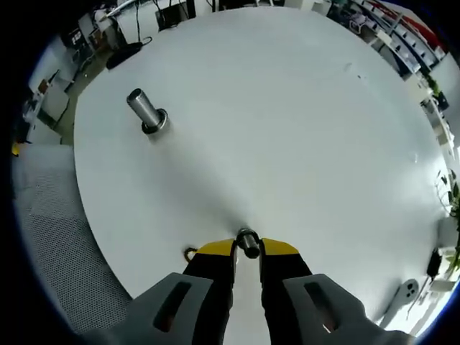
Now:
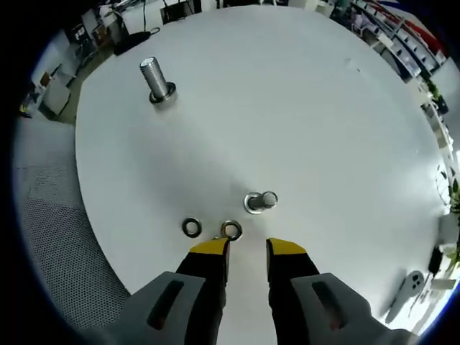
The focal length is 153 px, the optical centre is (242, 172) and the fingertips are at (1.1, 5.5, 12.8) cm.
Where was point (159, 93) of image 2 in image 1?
[151, 123]
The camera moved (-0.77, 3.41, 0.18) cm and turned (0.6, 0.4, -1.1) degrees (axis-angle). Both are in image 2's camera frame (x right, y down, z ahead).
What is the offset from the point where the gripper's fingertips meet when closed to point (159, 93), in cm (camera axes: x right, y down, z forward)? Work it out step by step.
Same point in image 1: (151, 123)
Lens distortion: too large to triangulate
Estimated depth ~ 13.4 cm
Right of the camera ~ -9.1 cm
Down from the camera ~ -8.7 cm
Offset = (right, down, depth) - fingertips = (-9.1, -8.7, 13.4) - (1.1, 5.5, 12.8) = (-10.2, -14.2, 0.6) cm
Between the fingers? no
